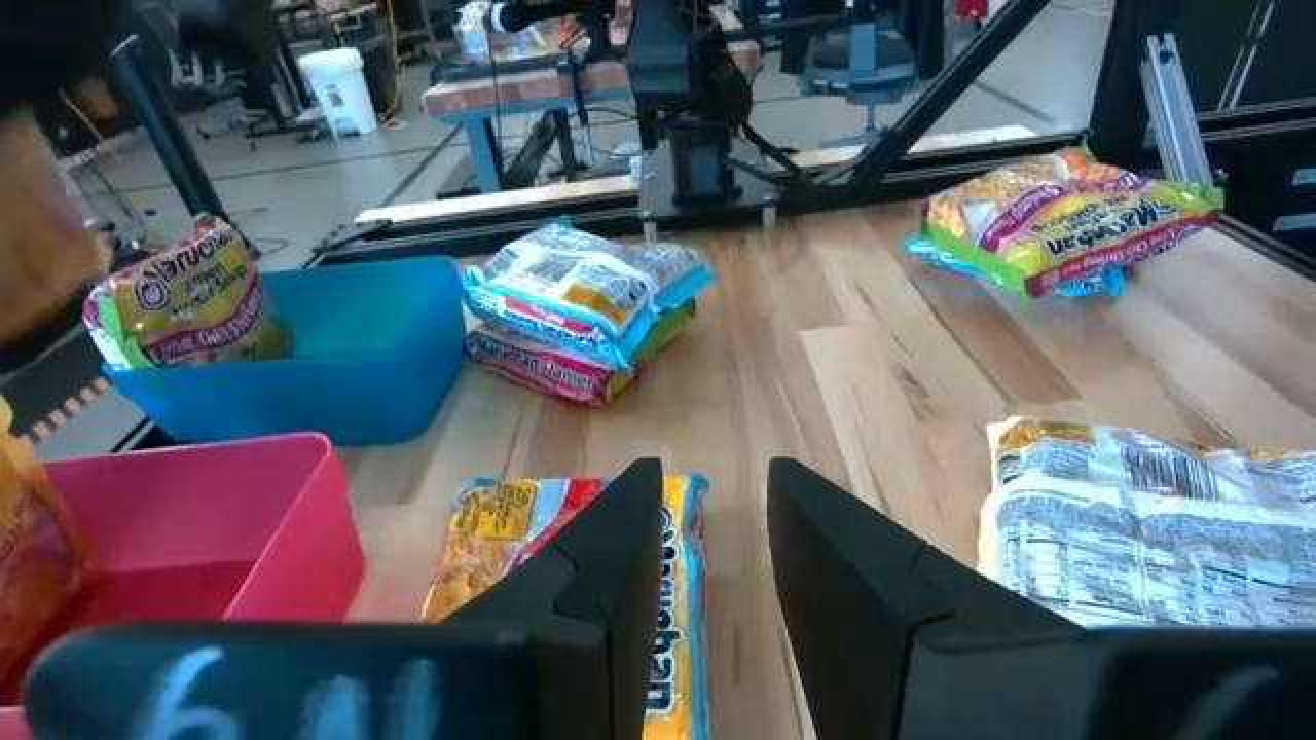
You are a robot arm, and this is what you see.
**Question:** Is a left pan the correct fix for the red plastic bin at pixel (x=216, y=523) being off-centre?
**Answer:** yes

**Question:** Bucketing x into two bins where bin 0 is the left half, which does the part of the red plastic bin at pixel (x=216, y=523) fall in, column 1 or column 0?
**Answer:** column 0

